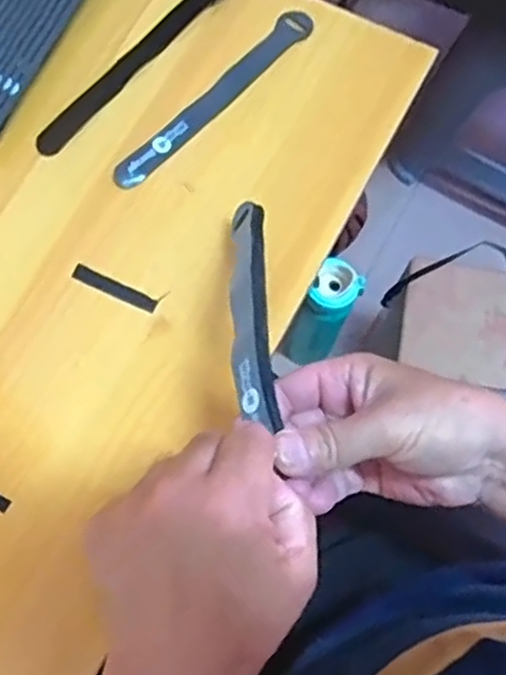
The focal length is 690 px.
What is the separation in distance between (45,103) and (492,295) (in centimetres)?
50.6

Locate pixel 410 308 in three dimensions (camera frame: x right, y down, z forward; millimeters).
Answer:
(172, -30, 779)

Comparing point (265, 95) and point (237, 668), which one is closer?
point (237, 668)

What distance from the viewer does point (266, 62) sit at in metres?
0.545

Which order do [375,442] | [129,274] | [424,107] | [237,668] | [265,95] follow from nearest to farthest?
[237,668], [375,442], [129,274], [265,95], [424,107]

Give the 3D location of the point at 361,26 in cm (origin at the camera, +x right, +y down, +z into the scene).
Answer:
(8.2, -23.6, 55.5)

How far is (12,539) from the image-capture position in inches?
15.79

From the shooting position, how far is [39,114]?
501 millimetres

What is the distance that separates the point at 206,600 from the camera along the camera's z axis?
0.254m

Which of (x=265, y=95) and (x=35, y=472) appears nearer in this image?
(x=35, y=472)

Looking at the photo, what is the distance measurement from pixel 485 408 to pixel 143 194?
0.278 meters

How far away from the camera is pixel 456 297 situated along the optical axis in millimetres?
779

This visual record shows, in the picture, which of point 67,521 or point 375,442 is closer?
point 375,442

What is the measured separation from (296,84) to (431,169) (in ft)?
1.876

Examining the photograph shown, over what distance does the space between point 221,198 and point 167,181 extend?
40 mm

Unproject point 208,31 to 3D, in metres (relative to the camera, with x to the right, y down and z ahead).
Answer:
(-0.035, -0.231, 0.541)

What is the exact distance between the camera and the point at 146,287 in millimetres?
464

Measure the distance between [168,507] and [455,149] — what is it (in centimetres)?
88.3

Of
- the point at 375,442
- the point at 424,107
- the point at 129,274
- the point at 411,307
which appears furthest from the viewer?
the point at 424,107

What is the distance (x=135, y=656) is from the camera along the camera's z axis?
26.5 cm

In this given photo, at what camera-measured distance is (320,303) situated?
79.4 cm

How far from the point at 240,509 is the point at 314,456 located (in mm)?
73

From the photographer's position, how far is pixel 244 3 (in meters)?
0.553
